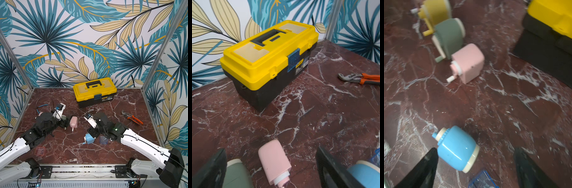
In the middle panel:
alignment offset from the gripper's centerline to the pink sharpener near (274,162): 6mm to the right, then 144mm down
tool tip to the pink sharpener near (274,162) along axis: 77mm
